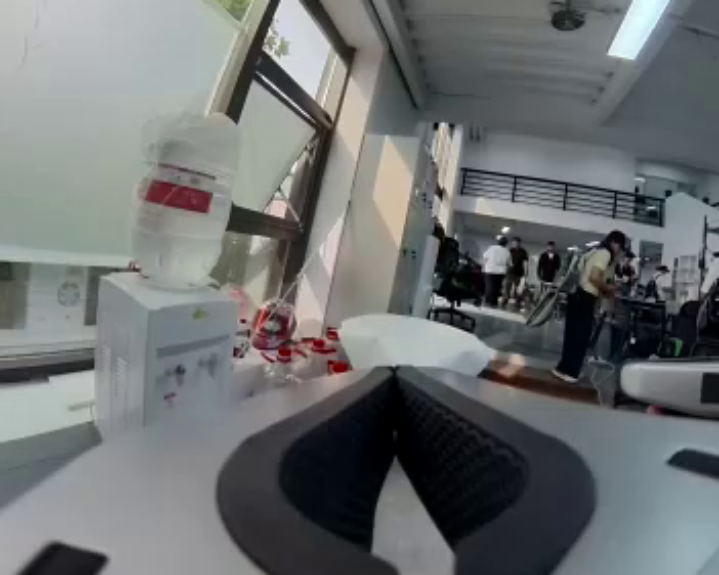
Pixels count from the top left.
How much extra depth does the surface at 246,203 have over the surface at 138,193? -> around 1.04 m
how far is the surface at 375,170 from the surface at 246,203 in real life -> around 0.84 m
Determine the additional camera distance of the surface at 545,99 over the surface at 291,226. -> around 0.44 m
